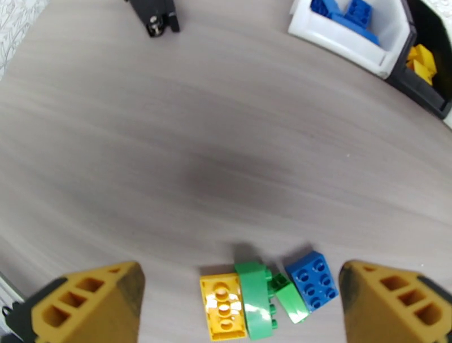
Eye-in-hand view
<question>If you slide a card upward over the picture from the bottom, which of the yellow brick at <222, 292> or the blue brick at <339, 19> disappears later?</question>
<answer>The blue brick</answer>
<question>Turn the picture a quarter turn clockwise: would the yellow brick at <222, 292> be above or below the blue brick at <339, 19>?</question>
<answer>Above</answer>
